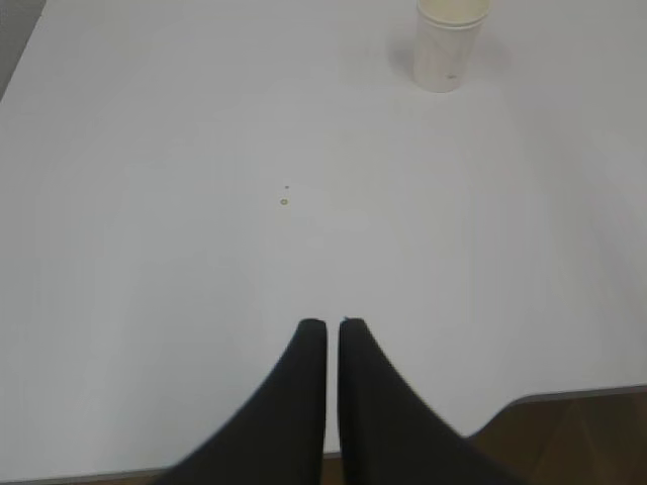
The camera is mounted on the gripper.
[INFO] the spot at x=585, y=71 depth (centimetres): 56.4
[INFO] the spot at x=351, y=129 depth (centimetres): 50.7
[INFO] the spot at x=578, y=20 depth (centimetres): 62.4
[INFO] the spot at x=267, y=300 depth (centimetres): 39.3
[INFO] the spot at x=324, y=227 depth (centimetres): 43.4
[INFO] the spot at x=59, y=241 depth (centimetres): 42.5
